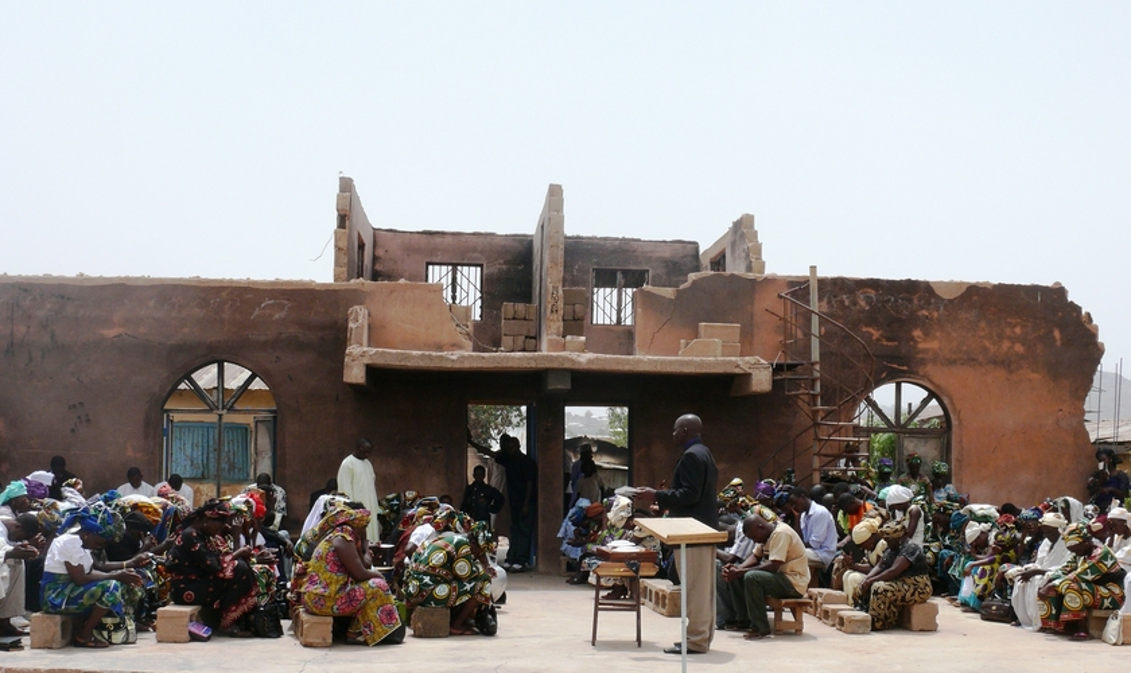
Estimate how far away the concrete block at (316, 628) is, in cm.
921.1
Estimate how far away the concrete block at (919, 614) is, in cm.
1040.6
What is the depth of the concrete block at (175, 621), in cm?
932.8
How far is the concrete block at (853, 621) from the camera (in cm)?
1010.9
